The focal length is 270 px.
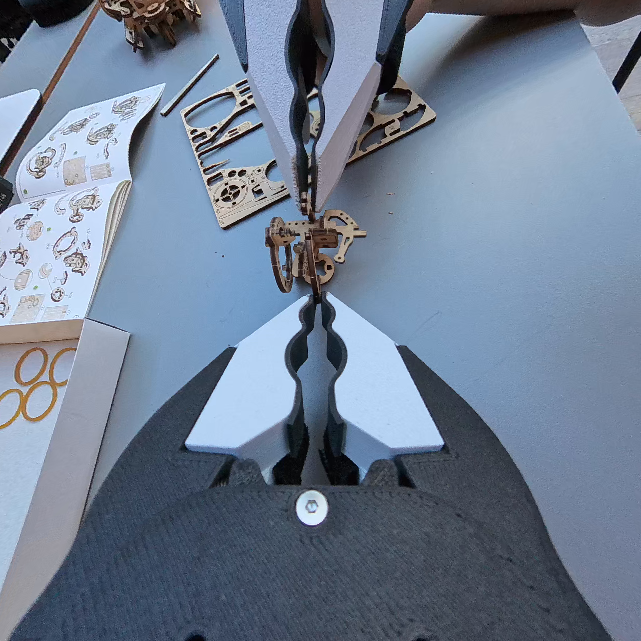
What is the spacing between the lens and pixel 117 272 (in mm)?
219

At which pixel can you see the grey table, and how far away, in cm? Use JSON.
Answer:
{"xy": [485, 312], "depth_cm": 14.5}

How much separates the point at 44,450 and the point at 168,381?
3.71 inches

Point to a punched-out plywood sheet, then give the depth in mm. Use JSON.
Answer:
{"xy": [236, 194], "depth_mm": 219}

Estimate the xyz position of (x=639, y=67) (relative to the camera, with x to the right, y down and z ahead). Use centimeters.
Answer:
(121.7, -96.6, 102.6)

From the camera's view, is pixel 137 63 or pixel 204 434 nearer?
pixel 204 434

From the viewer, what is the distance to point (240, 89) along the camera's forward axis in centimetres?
26.5

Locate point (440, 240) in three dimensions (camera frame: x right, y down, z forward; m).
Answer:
(0.074, -0.049, 0.166)

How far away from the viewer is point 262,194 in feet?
0.69

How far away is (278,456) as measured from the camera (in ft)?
0.24

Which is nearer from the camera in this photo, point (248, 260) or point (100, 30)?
point (248, 260)

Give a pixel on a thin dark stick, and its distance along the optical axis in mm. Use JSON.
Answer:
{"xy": [190, 85], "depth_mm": 290}

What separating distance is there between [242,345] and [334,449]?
76mm

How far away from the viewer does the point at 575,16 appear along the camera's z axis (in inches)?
7.94

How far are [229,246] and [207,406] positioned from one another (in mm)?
154

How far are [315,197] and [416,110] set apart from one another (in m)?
0.14

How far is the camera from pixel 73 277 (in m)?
0.22

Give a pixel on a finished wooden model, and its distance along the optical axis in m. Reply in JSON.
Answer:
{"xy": [149, 20], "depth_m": 0.313}

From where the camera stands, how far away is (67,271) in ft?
0.75

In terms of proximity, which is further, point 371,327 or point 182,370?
point 182,370

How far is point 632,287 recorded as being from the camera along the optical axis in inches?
5.24
